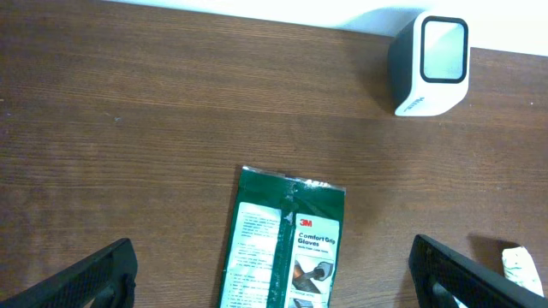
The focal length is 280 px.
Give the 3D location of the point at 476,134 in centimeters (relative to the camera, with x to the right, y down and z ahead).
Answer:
(32.3, -3.2, 44.1)

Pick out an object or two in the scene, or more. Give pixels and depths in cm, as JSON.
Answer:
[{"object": "scanner", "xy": [431, 63], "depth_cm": 36.5}]

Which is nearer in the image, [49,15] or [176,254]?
[176,254]

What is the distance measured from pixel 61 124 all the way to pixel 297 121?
0.290m

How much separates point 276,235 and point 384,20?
1.173ft

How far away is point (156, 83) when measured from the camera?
0.360 metres

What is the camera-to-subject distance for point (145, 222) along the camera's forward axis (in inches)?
12.42

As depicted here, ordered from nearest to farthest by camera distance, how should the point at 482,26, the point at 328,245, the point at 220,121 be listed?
the point at 328,245, the point at 220,121, the point at 482,26

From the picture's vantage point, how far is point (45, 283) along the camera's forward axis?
2.53 inches

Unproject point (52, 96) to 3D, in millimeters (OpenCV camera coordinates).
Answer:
(-268, -70, 331)

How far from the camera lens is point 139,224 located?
314 mm

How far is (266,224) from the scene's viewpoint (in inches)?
13.12

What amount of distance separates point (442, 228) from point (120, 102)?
1.515 feet

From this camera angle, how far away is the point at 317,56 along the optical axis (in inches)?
16.50

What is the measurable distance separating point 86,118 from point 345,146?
13.07 inches

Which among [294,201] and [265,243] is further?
[294,201]

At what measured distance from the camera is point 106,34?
363 mm

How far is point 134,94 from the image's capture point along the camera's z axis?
0.351 metres
